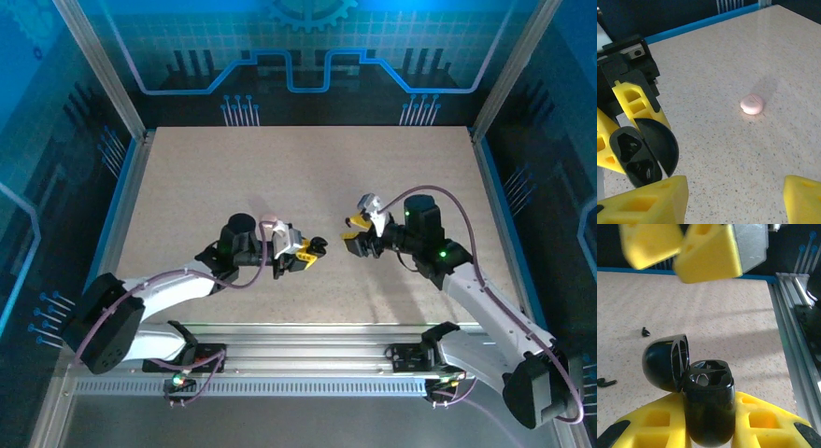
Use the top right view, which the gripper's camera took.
| breadth of the pink round pebble-like case at (x=751, y=105) | 47 mm. |
| the held case at (x=641, y=158) observed depth | 131 mm. |
| deeper of the pink round pebble-like case at (x=751, y=105) and the speckled table at (x=809, y=68) | The speckled table. |
